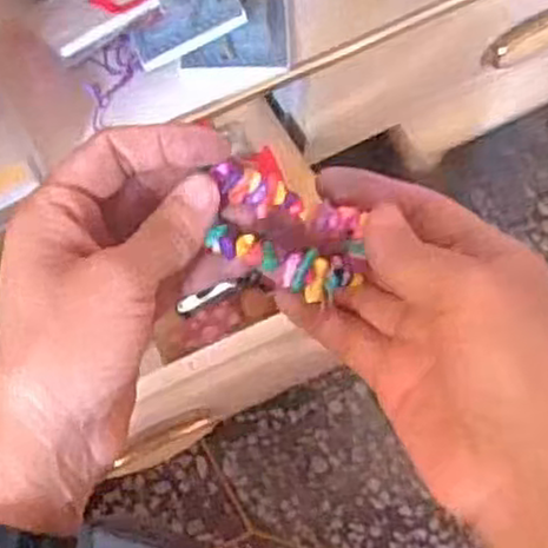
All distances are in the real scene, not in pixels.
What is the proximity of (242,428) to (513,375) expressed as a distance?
623mm

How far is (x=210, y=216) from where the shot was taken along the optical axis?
0.33 m

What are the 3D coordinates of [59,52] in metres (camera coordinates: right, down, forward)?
(-0.161, -0.165, 0.625)

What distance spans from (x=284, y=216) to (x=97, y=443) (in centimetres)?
11.6

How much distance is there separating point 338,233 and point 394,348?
2.04 inches

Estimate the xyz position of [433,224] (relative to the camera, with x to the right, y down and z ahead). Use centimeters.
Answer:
(6.1, -1.9, 35.6)

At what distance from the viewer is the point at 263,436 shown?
0.88m

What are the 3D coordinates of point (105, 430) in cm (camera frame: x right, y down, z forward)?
(-6.2, 5.8, 30.3)

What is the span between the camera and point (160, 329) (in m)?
0.72

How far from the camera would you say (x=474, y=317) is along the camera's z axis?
0.30m

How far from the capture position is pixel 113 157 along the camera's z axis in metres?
0.33

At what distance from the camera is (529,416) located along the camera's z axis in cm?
28.1

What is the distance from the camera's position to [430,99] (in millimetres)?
905

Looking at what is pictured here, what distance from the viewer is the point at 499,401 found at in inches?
11.30

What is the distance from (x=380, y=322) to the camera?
0.36 m

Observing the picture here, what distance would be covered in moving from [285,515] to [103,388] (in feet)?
1.96

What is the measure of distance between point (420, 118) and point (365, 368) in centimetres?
60.4
